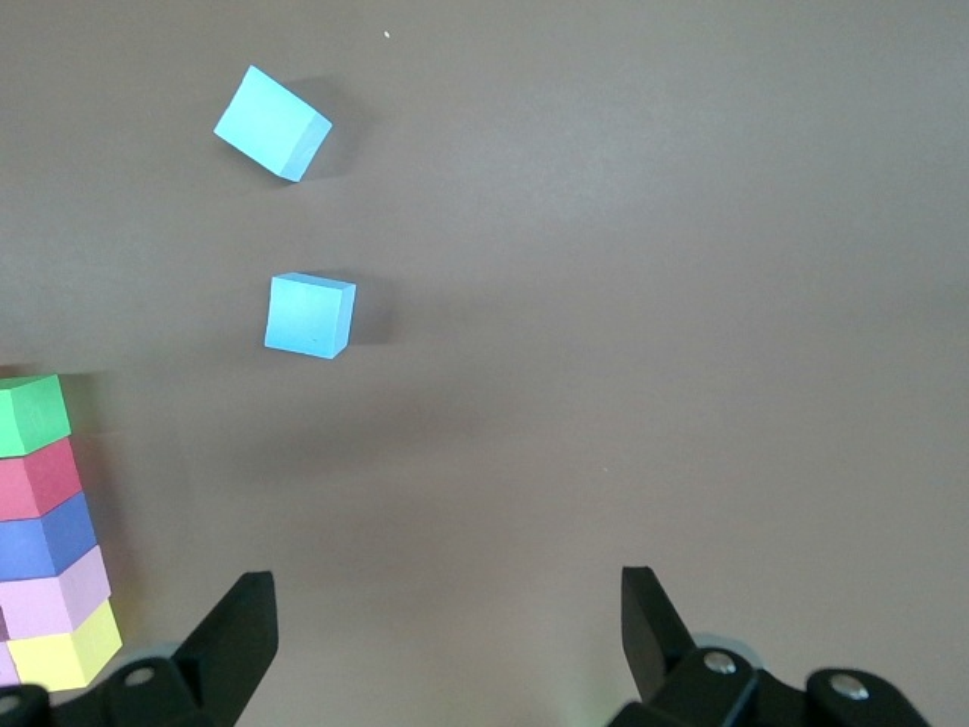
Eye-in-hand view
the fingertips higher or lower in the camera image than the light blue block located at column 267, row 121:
lower
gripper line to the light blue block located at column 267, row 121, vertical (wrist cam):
up by 217mm
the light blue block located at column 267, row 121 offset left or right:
left by 161mm
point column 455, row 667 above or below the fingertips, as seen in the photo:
below
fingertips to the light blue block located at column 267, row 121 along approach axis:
326mm
